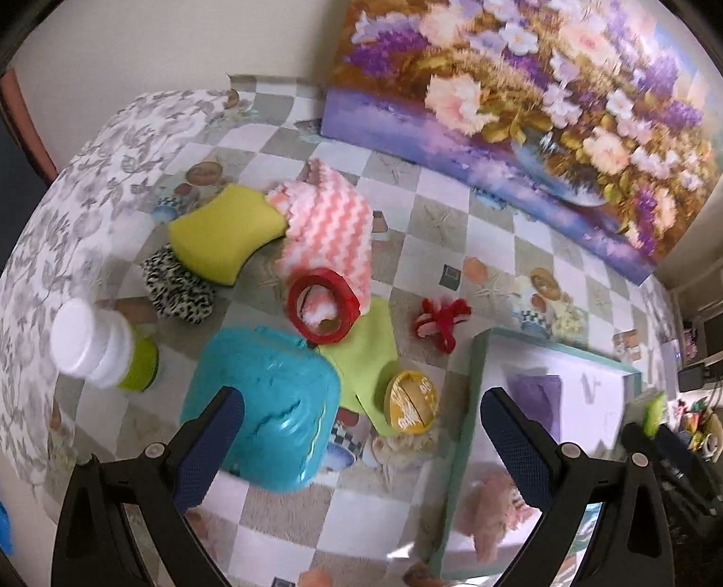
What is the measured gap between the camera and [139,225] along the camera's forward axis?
25.2cm

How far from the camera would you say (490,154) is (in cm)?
29.8

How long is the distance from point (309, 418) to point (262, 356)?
4.0cm

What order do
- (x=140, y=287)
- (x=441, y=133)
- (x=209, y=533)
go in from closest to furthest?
(x=209, y=533) → (x=140, y=287) → (x=441, y=133)

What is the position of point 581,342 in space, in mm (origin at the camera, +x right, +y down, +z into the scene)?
(272, 57, 275)

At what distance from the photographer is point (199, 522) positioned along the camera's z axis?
15.4 cm

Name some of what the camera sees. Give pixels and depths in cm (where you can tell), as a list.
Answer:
- white-capped green bottle (103, 349)
- yellow round tin (408, 401): 20.4 cm
- lime cloth (367, 356): 22.5 cm
- turquoise pack (263, 402): 13.1 cm
- red bow (442, 321): 23.5 cm
- red tape ring (322, 302)

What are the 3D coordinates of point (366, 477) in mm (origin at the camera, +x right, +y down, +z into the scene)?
(4, 148, 197)

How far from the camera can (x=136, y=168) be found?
28.3 centimetres

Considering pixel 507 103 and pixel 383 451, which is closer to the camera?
pixel 383 451

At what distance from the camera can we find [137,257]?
0.237 m

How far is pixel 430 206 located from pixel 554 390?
0.235m

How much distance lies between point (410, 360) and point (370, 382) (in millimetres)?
44

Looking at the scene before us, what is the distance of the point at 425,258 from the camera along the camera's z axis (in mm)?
282

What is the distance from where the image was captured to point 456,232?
30.2cm

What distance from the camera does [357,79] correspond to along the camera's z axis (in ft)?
0.881

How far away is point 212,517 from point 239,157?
38.5 centimetres
